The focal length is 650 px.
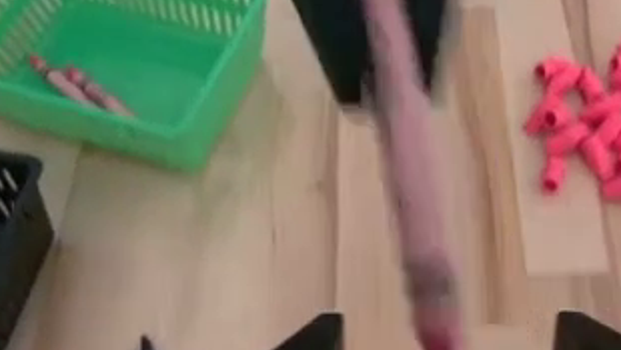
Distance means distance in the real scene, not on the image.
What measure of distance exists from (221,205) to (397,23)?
24.1 centimetres

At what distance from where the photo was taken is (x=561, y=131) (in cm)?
33.5

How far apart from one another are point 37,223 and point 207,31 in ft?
0.49

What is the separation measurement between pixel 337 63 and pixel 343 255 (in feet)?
0.71

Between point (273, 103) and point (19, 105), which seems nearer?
point (19, 105)

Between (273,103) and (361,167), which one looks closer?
(361,167)

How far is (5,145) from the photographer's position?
1.225ft

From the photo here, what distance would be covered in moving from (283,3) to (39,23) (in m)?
0.14

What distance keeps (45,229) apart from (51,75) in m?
0.10

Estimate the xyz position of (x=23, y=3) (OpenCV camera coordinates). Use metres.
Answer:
(-0.158, -0.095, 0.391)

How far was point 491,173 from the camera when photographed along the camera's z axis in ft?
1.10

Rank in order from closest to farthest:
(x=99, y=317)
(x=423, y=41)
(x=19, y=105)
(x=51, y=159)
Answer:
(x=423, y=41) → (x=99, y=317) → (x=19, y=105) → (x=51, y=159)

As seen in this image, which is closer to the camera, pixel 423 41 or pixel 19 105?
pixel 423 41

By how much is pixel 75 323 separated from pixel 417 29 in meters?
0.26

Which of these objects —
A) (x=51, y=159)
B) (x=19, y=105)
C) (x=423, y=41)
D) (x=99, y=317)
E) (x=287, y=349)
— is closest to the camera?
(x=287, y=349)

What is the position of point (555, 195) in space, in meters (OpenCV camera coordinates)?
(0.128, 0.010, 0.325)

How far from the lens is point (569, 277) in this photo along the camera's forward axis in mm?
301

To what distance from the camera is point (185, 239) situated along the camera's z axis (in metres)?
0.33

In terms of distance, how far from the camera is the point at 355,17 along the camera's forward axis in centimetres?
11.0

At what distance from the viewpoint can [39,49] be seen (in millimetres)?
403

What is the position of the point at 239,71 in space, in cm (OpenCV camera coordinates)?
(-3.5, -5.4, 35.0)

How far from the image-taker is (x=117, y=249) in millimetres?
332

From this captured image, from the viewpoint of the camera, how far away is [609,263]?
302mm
